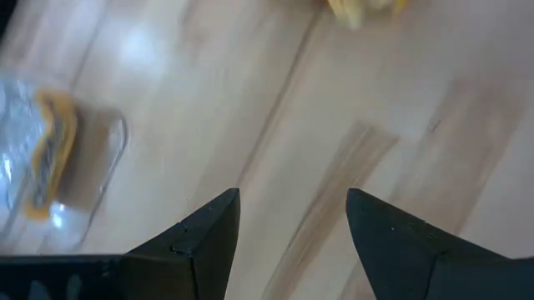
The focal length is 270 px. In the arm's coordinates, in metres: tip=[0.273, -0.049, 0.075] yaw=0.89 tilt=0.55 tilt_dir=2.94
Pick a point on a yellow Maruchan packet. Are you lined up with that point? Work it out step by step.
Yellow Maruchan packet: at (54, 102)
Going straight down, the gripper lands at: (317, 195)
Gap right in the image: about -0.232 m
Gap up in the image: about 0.082 m
Image right, in the arm's axes = (cos(yaw), sin(yaw)) = (cos(0.89), sin(0.89)) = (0.629, 0.777)
Image up, in the arm's axes = (-sin(yaw), cos(yaw)) = (-0.777, 0.629)
Move = gap right * image right + gap up * image up = -0.232 * (0.629, 0.777) + 0.082 * (-0.777, 0.629) = (-0.210, -0.129) m
New position = tip + move = (0.273, -0.049) + (-0.210, -0.129) = (0.063, -0.178) m
Distance to move = sqrt((-0.210)^2 + (-0.129)^2) = 0.246 m
Lined up (within 0.02 m)? 0.246 >= 0.02, so no
